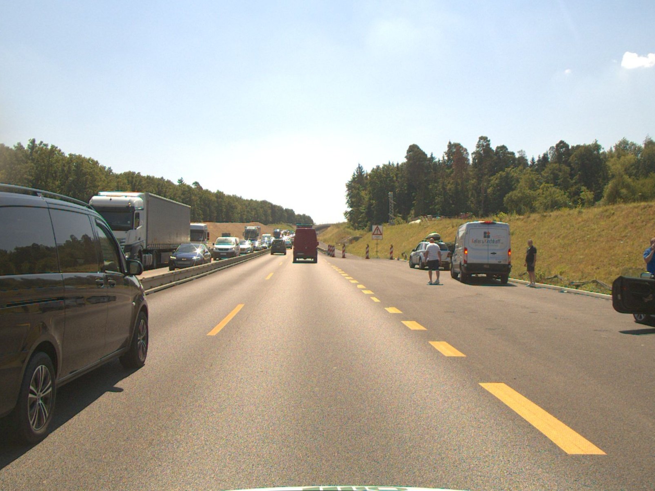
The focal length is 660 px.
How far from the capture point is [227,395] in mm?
6884

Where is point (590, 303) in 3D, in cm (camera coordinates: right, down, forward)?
(736, 154, 1857)

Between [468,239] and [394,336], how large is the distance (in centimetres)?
1736

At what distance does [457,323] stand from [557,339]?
2453mm

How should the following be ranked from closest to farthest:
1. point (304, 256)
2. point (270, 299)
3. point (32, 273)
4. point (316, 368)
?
point (32, 273) → point (316, 368) → point (270, 299) → point (304, 256)

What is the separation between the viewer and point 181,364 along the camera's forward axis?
27.7ft

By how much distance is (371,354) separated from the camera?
31.4 ft

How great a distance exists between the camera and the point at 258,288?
2275 centimetres

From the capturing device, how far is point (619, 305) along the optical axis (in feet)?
42.8

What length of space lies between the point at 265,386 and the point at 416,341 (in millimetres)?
4104

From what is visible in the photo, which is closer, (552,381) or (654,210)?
(552,381)

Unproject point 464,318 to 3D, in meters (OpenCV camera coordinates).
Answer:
(2.95, 1.50, 14.29)

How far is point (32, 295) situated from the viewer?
4.81 metres

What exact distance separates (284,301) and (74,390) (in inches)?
439

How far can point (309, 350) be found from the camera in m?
9.67

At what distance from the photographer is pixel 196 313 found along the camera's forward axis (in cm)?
1466

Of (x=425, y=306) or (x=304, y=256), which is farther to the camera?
(x=304, y=256)

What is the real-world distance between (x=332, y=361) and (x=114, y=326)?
3.10 m

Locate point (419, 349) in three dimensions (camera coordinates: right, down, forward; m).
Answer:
(1.38, 1.49, 9.95)

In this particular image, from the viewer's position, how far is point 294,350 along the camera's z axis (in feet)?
31.7

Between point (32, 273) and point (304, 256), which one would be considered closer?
point (32, 273)

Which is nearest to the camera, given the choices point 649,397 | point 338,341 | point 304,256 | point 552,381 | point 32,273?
point 32,273

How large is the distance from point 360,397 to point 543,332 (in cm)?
653
